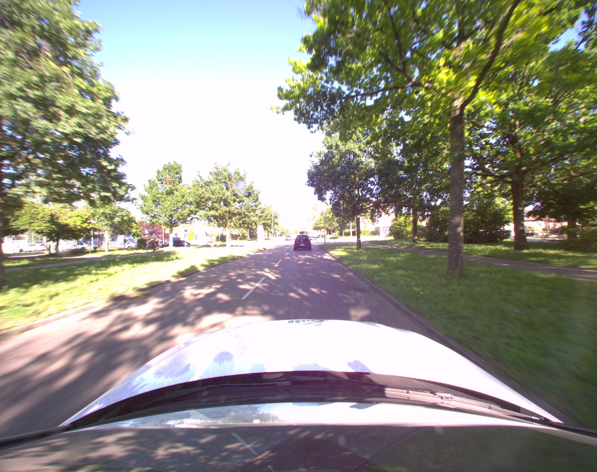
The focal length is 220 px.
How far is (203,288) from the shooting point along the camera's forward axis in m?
7.01

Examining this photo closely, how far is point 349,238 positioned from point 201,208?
1348 inches

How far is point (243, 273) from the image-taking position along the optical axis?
961cm

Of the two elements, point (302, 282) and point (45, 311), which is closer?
point (45, 311)

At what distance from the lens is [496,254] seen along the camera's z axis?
11509mm

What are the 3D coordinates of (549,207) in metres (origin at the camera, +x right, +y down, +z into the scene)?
(19.90, -2.16, 17.97)

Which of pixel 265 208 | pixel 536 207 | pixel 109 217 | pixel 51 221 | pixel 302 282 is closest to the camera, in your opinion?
pixel 302 282

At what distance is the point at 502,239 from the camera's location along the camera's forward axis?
2103cm

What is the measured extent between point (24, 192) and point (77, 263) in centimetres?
979

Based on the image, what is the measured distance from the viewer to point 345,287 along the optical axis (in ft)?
21.4

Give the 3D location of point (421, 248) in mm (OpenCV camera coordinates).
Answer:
(9805, 1129, 18470)

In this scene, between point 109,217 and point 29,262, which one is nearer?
point 29,262

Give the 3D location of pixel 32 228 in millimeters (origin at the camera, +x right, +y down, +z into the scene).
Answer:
(-17916, -384, 14829)

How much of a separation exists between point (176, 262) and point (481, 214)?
27.3 metres

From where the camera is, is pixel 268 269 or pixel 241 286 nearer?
pixel 241 286

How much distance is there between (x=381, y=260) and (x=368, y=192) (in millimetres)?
9128

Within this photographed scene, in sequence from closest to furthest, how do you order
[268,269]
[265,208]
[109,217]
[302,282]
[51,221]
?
[302,282], [268,269], [51,221], [109,217], [265,208]

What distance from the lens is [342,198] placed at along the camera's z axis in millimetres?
18771

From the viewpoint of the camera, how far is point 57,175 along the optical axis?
9045 mm

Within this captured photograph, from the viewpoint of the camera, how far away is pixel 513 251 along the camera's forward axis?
11695mm

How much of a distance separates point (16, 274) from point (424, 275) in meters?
16.7

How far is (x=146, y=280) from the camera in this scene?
7991mm

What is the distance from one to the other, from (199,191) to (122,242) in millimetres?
22669
